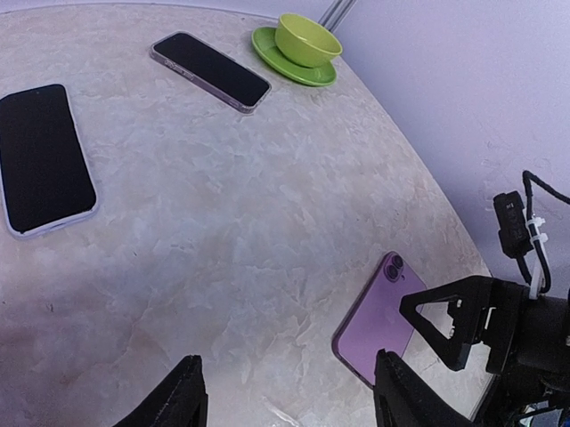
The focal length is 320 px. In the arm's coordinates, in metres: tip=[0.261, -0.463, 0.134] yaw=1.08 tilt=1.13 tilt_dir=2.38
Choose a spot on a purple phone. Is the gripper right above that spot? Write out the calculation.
Purple phone: pixel (372, 326)
Going straight down, the gripper lands at: (199, 384)
Gap right in the picture ≈ 0.153 m
Gap up in the picture ≈ 0.055 m
Picture right, in the arm's axes = (cos(yaw), sin(yaw)) = (cos(1.08), sin(1.08)) = (0.471, 0.882)
Picture up, in the arm's axes = (-sin(yaw), cos(yaw)) = (-0.882, 0.471)
Move = gap right × picture right + gap up × picture up = 0.153 × (0.471, 0.882) + 0.055 × (-0.882, 0.471) = (0.024, 0.161) m
New position = tip + move = (0.261, -0.463) + (0.024, 0.161) = (0.285, -0.302) m
Distance to move = √(0.024² + 0.161²) = 0.163 m
Lined up (within 0.02 m)? 0.163 ≥ 0.02, so no
